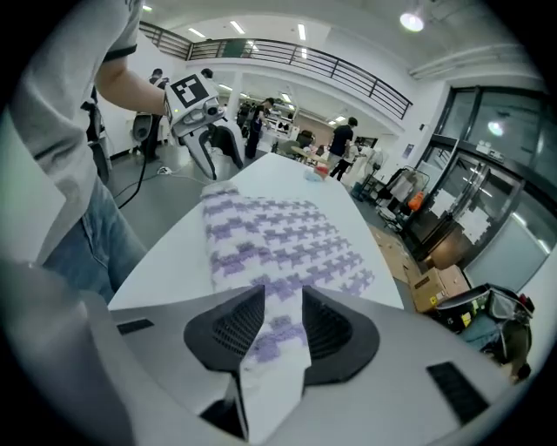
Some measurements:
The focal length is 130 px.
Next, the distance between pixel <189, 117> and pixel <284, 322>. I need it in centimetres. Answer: about 39.1 cm
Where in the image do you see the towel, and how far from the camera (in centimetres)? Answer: <271, 239>, 28.8 cm
